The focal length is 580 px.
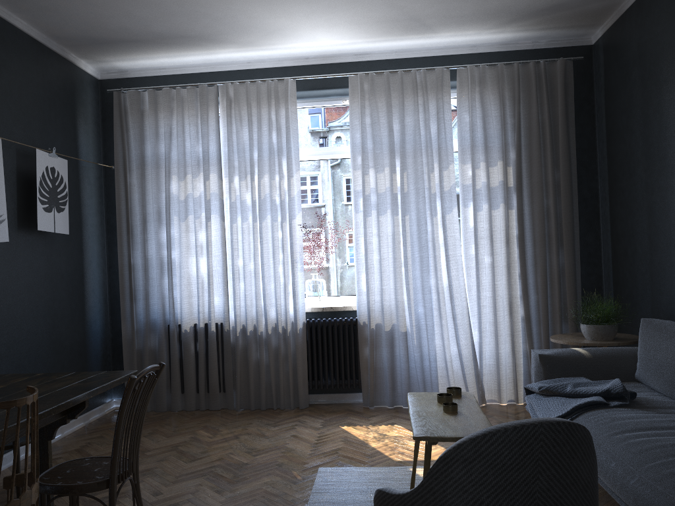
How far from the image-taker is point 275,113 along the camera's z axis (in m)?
4.90

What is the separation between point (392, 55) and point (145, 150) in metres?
2.28

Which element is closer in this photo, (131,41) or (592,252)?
(131,41)

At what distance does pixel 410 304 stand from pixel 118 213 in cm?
262

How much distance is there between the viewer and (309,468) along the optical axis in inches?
136

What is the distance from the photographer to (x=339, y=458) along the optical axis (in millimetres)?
3601

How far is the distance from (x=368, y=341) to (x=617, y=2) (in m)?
3.16

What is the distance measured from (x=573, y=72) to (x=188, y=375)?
4141 mm

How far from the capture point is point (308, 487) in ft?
10.4

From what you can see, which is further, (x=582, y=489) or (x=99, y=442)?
(x=99, y=442)

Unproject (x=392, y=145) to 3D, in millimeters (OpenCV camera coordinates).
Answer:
(453, -964, 4813)

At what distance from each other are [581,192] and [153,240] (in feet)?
12.0

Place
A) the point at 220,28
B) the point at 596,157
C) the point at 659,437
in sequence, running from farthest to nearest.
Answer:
the point at 596,157 > the point at 220,28 > the point at 659,437

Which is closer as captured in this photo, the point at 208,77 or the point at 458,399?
the point at 458,399

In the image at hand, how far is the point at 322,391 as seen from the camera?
16.7 ft

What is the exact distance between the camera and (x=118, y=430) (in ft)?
7.41

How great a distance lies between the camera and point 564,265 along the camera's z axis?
15.6ft

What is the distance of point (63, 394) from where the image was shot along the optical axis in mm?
2337

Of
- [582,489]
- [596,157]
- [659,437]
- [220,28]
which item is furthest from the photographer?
[596,157]

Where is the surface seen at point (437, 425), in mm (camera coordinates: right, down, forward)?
(394, 643, 2306)

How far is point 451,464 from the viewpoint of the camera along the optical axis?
1.41 meters

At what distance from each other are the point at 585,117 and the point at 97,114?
13.9 ft

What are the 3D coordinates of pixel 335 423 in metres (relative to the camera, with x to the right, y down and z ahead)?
(-0.02, 1.22, 4.39)
